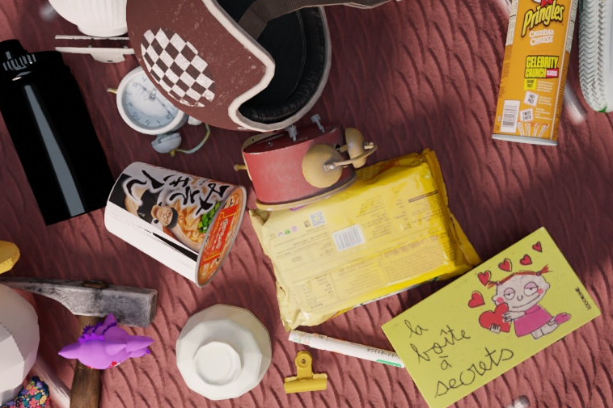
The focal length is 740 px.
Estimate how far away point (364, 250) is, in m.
0.83
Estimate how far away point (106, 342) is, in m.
0.79
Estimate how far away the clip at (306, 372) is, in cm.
91.1
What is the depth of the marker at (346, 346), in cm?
90.9
